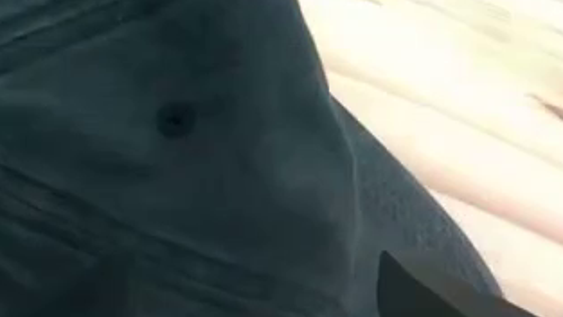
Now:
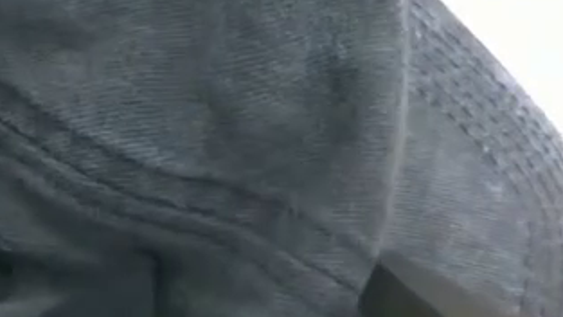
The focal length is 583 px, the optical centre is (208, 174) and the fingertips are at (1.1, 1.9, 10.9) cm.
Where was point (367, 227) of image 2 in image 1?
[343, 290]
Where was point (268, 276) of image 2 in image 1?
out of view
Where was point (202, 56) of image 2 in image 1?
[223, 187]
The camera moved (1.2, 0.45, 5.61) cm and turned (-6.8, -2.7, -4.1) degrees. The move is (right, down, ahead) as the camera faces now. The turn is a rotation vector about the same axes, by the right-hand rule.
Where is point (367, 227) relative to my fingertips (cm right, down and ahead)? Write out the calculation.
In image 1: (343, 290)
Lens distortion: small, but the parallax is too slight for a reliable depth
Estimated depth ≈ 9.5 cm
Right of the camera = (x - centre x) · depth / focal length = (367 - 208) · 9.5 / 583 = 2.6 cm
Down from the camera = (y - centre y) · depth / focal length = (227 - 174) · 9.5 / 583 = 0.9 cm
Offset = (right, down, depth) - fingertips = (2.6, 0.9, 9.5) - (1.1, 1.9, 10.9) = (1.5, -1.0, -1.4) cm
Would the fingertips close on that exact spot? maybe
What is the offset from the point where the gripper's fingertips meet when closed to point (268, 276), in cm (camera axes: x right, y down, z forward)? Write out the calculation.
In image 1: out of view, so can't triangulate
Estimated depth ≈ 9.5 cm
Right of the camera = (x - centre x) · depth / focal length = (268 - 208) · 9.5 / 583 = 1.0 cm
Down from the camera = (y - centre y) · depth / focal length = (276 - 174) · 9.5 / 583 = 1.7 cm
Offset = (right, down, depth) - fingertips = (1.0, 1.7, 9.5) - (1.1, 1.9, 10.9) = (-0.1, -0.2, -1.4) cm
Would the fingertips close on that exact spot? yes
